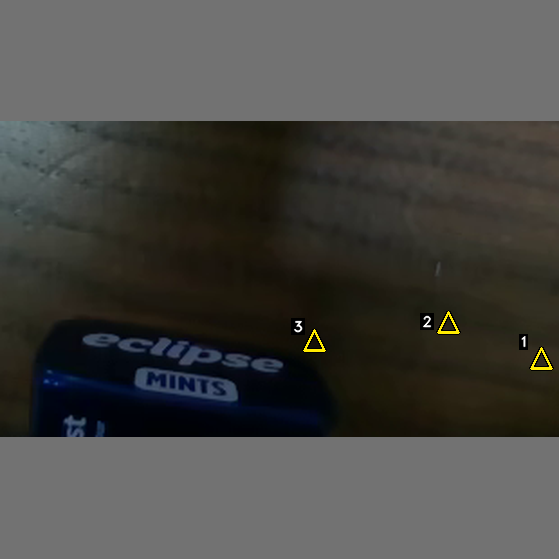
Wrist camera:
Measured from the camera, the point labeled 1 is 104 mm away.
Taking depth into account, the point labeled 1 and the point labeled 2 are 18 mm apart.
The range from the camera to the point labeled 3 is 96 mm.
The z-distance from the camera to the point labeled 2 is 99 mm.
